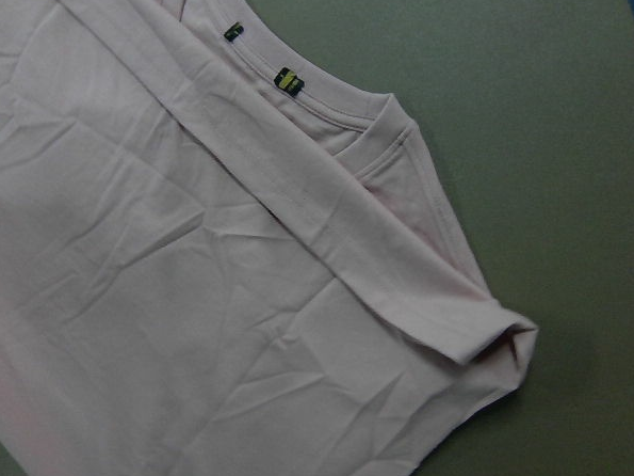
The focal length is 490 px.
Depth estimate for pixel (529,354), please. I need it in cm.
26.1 cm
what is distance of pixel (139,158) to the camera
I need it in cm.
32.5 cm
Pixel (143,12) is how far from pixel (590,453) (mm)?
372 mm
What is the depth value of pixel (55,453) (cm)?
33.7 cm
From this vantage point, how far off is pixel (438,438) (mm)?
275 mm
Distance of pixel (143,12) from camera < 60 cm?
yes
